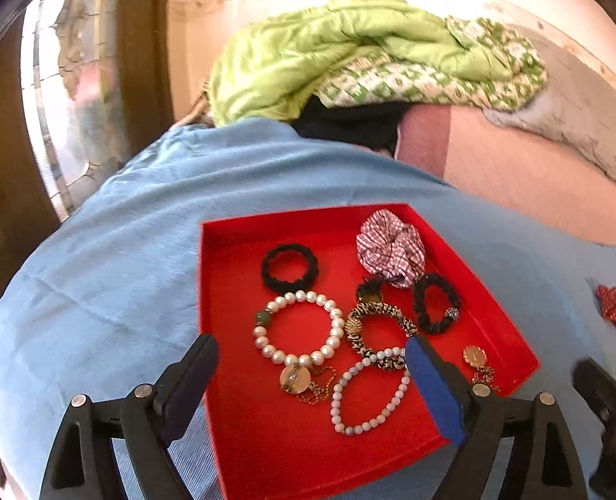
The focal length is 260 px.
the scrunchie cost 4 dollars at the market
> Estimate depth: the red tray at (x=214, y=279). I need it in mm.
223
> Pick the nearer of point (x=352, y=109) and the checked scrunchie at (x=390, y=246).
checked scrunchie at (x=390, y=246)
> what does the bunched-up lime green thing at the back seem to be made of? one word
fabric
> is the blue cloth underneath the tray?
yes, it is
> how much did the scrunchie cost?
4 dollars
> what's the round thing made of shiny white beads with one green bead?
a bracelet
